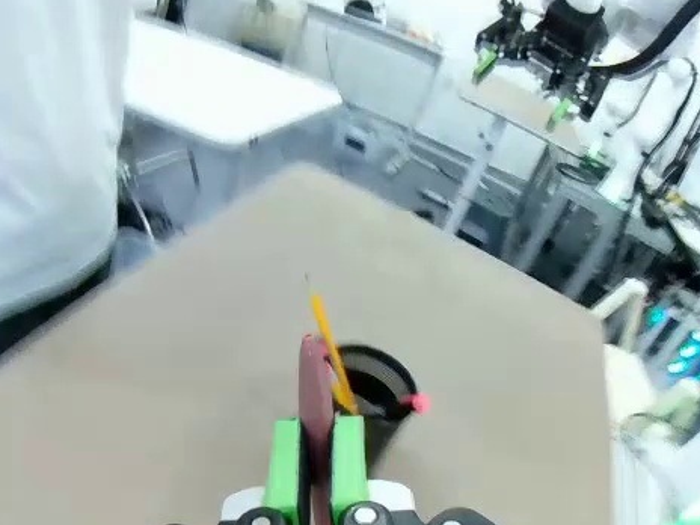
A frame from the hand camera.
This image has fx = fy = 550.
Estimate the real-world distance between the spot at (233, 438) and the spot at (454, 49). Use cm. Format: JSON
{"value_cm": 387.7}
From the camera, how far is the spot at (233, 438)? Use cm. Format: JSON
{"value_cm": 44.6}
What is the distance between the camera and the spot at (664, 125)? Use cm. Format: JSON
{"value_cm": 201.9}
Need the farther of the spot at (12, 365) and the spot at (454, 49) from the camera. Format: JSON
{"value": "spot at (454, 49)"}
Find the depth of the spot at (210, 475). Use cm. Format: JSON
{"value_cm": 40.8}
